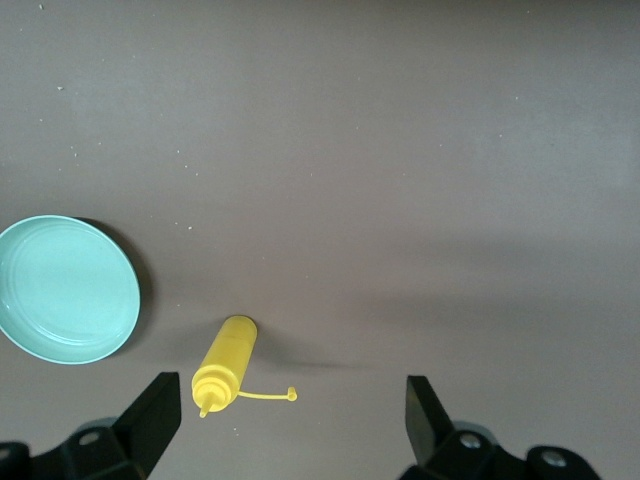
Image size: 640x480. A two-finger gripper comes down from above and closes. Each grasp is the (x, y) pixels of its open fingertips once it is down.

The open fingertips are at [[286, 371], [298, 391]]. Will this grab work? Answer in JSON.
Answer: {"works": false, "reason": "off_balance"}

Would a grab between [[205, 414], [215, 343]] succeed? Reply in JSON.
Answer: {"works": true}

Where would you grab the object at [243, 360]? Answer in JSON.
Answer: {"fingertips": [[182, 355], [230, 413]]}

